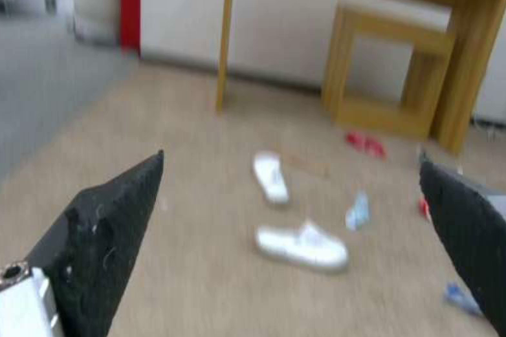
> Tell me how long the slippers is, end to end. Answer in centimeters. A rough figure will do.
27 centimeters
> The slippers — depth? Answer in centimeters. A rough figure will do.
89 centimeters
